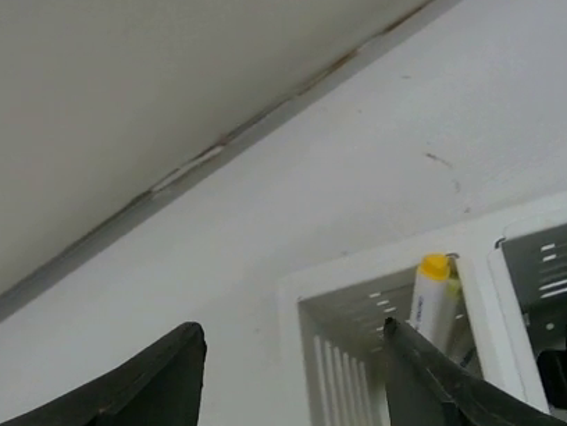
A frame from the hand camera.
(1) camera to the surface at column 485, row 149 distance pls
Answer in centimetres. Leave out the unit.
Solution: 38.8
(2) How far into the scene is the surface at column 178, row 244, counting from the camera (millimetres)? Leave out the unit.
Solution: 486
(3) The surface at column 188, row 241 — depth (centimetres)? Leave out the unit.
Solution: 48.2
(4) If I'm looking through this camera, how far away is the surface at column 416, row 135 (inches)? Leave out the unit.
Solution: 16.6
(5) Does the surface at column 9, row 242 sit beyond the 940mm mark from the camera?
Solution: No.
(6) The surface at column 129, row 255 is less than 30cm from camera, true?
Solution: No.
